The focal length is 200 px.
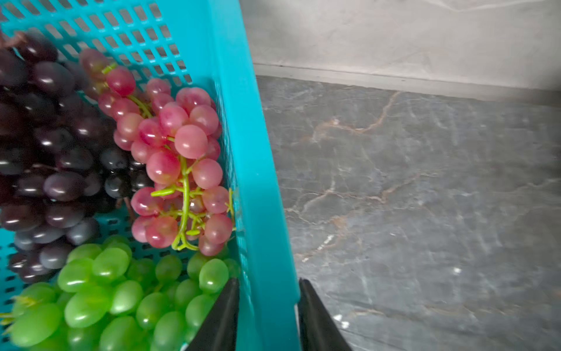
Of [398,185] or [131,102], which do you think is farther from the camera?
[398,185]

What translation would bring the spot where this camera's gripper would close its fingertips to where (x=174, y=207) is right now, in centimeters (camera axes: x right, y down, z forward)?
(-6.6, -3.1, 3.9)

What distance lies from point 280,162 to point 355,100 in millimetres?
103

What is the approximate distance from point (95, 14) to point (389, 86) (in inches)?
10.00

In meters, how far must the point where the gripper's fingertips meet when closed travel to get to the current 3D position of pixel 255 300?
0.023

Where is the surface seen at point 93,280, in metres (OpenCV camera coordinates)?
(-0.105, 0.058, 0.117)

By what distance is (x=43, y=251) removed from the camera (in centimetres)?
12.4

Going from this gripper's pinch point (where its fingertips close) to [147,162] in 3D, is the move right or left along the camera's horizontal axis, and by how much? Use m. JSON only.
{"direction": "left", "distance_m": 0.077}

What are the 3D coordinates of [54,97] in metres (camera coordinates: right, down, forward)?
(-0.138, -0.047, 0.125)

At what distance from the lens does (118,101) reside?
140 mm

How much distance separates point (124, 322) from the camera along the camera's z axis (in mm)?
112

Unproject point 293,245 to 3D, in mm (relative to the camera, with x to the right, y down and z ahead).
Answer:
(21, 59, 177)

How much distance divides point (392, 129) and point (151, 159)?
21.6 centimetres

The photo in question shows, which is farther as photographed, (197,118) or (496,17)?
(496,17)

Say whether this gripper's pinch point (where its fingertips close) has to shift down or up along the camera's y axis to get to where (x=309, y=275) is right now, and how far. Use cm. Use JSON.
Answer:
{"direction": "down", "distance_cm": 3.0}

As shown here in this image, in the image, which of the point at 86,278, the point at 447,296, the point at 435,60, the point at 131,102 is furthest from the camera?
the point at 435,60

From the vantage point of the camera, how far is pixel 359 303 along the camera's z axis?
0.167 meters

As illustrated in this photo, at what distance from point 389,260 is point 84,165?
0.248m

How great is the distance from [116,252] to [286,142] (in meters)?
0.156

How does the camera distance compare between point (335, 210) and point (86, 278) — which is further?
point (335, 210)

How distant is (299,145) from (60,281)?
192mm

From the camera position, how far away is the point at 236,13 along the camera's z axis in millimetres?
97

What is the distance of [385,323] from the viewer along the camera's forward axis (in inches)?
6.45

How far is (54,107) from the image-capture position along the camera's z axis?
0.127m

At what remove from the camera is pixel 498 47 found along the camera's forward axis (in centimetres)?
17.4

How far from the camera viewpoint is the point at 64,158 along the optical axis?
0.126 m

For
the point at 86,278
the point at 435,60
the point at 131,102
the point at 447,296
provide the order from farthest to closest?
the point at 435,60
the point at 447,296
the point at 131,102
the point at 86,278
